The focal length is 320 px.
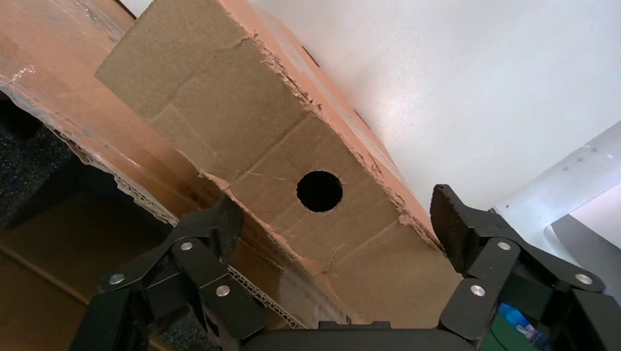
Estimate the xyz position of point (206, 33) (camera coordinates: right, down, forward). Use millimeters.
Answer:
(-36, -50, 108)

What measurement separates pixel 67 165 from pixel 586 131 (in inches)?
23.79

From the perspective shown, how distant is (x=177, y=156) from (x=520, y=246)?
0.208m

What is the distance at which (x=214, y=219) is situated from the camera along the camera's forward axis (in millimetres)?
125

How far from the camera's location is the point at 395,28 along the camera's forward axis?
0.331 meters

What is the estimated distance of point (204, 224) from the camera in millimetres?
123

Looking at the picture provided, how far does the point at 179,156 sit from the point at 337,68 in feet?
0.664

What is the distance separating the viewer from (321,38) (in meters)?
0.335

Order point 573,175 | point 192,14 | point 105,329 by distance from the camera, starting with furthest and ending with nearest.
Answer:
point 573,175, point 192,14, point 105,329

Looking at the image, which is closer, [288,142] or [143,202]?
[288,142]

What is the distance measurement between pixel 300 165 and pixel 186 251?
51mm

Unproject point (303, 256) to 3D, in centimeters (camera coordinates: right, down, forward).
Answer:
(-0.3, 3.4, 14.1)

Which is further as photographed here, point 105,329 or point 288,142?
point 288,142

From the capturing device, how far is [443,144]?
39.4cm

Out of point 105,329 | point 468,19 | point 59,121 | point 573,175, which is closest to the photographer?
point 105,329

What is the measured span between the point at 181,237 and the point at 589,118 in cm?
47.1

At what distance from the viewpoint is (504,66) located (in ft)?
1.154

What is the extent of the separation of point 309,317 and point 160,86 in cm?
18.3

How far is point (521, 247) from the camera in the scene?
0.108 metres

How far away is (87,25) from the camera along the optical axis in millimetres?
257

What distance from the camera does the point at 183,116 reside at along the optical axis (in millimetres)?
120

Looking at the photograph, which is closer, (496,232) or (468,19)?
(496,232)

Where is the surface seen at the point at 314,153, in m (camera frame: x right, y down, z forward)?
(0.001, -0.010, 0.123)
